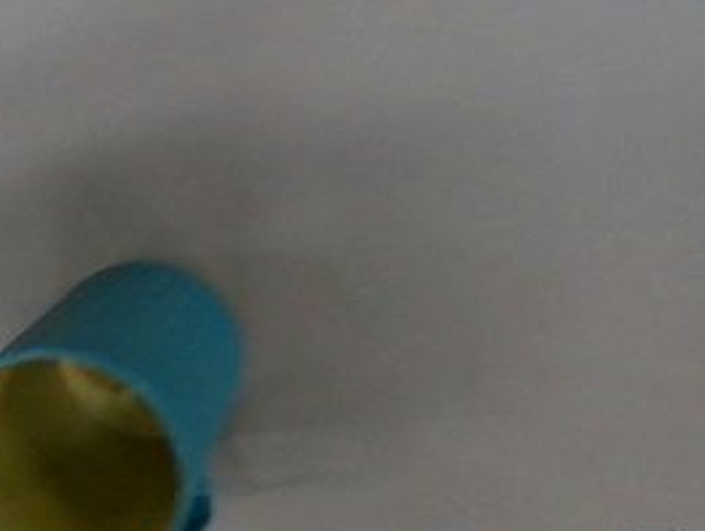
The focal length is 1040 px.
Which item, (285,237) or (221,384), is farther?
(285,237)

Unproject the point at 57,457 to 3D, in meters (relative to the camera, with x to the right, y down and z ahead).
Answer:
(-0.105, 0.068, 0.380)

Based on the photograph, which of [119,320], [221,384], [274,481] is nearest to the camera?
[119,320]

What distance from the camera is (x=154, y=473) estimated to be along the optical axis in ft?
1.268

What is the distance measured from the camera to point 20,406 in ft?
1.227

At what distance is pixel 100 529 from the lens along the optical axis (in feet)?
1.172

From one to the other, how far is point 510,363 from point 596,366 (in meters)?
0.032

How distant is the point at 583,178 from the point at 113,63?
0.176 metres

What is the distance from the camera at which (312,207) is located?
0.386 meters

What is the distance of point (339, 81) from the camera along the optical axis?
0.371 metres

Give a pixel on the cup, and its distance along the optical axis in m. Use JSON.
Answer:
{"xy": [89, 438], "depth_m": 0.395}

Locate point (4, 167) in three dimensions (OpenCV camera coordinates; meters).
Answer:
(-0.131, -0.037, 0.392)

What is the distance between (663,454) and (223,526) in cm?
17.6

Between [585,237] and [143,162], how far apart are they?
0.543 feet

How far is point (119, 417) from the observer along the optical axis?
40.3cm

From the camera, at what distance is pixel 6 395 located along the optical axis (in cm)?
36.4

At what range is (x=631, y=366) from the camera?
1.286ft

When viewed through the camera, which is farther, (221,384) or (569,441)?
(569,441)
